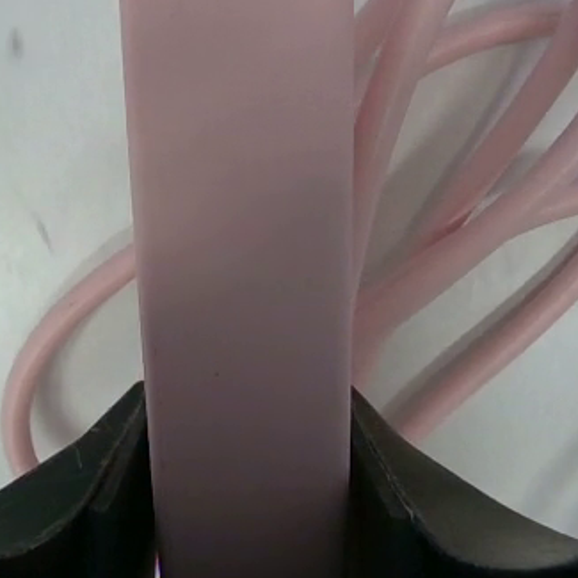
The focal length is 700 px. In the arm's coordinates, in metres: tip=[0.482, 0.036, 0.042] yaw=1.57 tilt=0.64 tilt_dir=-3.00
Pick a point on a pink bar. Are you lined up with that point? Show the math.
Pink bar: at (240, 200)
Spot straight below the gripper: (247, 401)
Gap right in the picture ~ 0.006 m
Gap up in the picture ~ 0.047 m
Picture right, in the arm's axes = (cos(yaw), sin(yaw)) = (cos(1.57), sin(1.57)) = (0.001, 1.000)
Picture up, in the arm's axes = (-sin(yaw), cos(yaw)) = (-1.000, 0.001)
Move = gap right * picture right + gap up * picture up = 0.006 * (0.001, 1.000) + 0.047 * (-1.000, 0.001) = (-0.047, 0.006) m
Target = tip + move = (0.482, 0.036) + (-0.047, 0.006) = (0.435, 0.042) m
Distance to move = sqrt((-0.047)**2 + 0.006**2) = 0.047 m
Lined up (within 0.02 m)? 0.047 >= 0.02, so no
